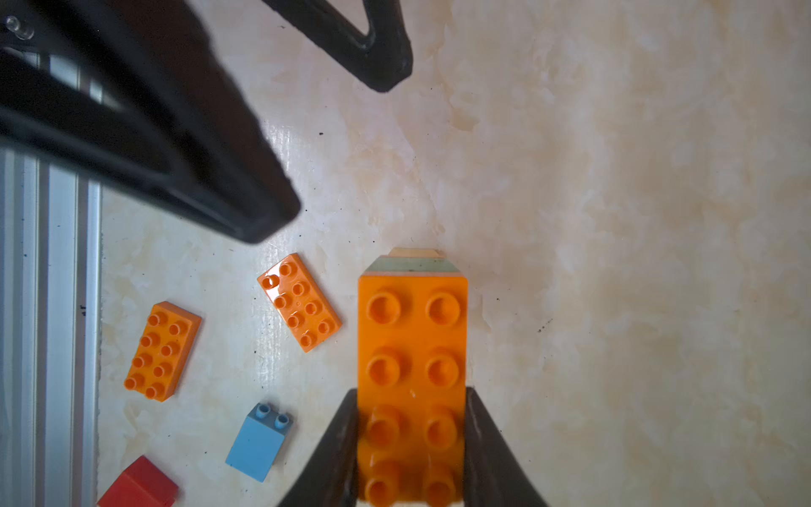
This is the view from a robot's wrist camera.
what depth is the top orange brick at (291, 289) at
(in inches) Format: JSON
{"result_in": 8.2}
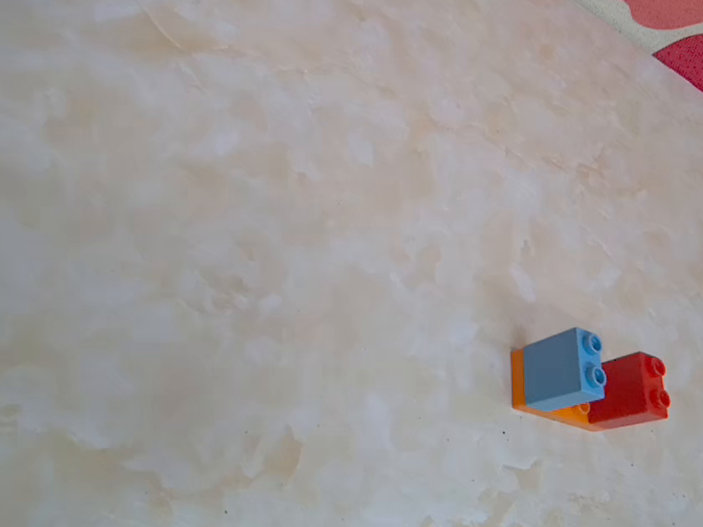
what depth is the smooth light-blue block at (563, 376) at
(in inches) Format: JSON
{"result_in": 11.1}
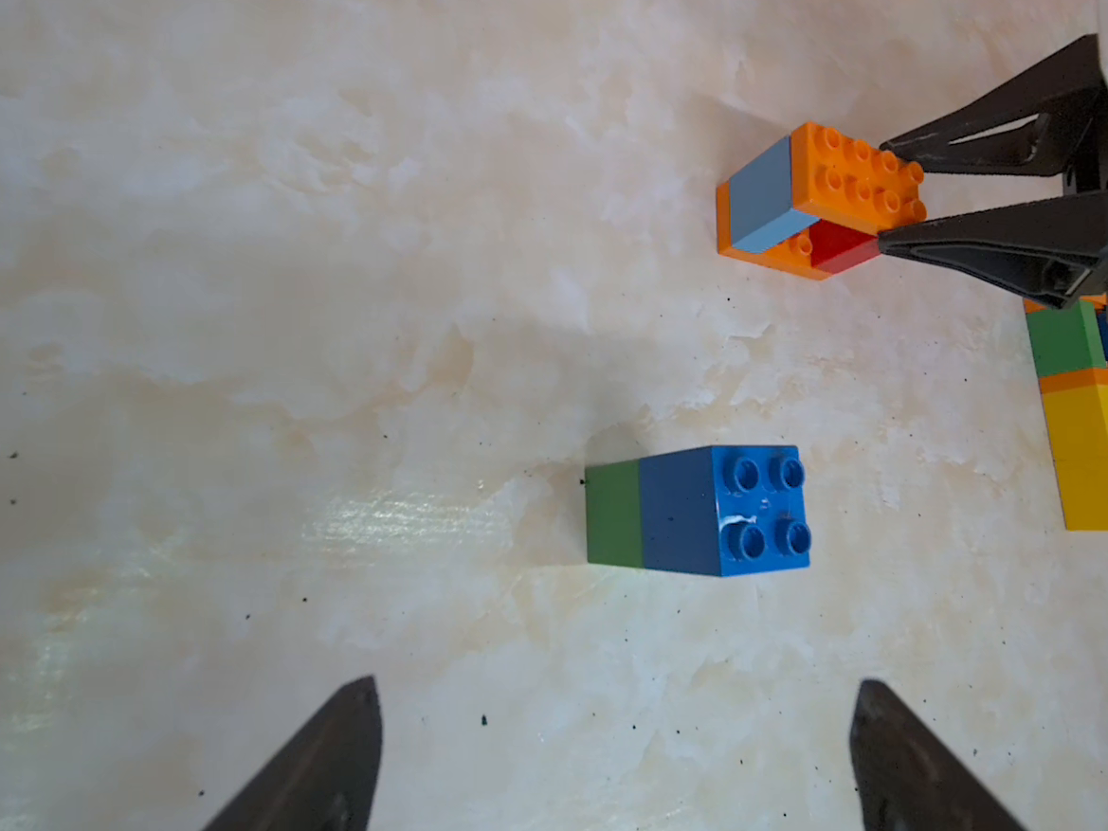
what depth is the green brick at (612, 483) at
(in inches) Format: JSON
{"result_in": 8.5}
